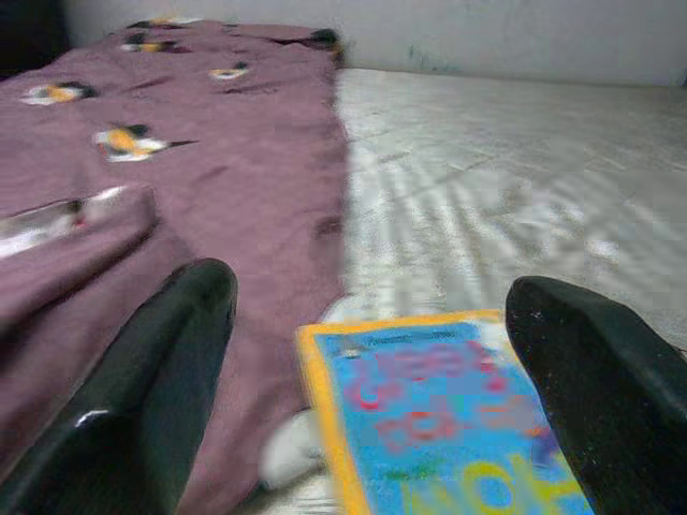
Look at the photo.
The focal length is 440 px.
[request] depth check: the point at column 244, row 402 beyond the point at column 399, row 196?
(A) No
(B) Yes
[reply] (A) No
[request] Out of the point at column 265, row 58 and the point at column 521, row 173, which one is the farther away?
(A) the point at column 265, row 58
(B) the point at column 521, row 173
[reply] (A) the point at column 265, row 58
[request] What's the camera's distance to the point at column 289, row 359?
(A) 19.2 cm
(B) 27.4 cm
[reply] (B) 27.4 cm
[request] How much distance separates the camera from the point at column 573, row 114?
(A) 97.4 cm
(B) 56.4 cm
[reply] (A) 97.4 cm
